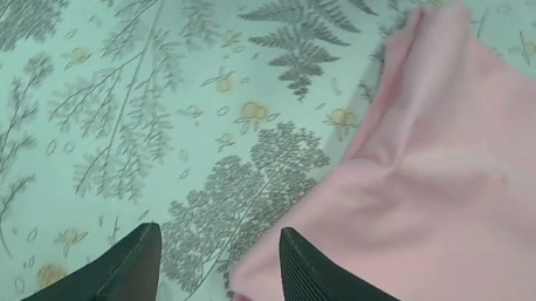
**Question:** If I poke the floral cloth seen at 84,67 on its right side, will it slide toward the centre of the photo?
**Answer:** no

**Question:** To move the pink cloth seen at 461,202 farther from the frame's centre, would a left or right pan of the camera help?
**Answer:** left

**Question:** If the camera rolled a full turn around its lens axis, which side of the image would the pink cloth seen at 461,202 be on, left or right?
**Answer:** right

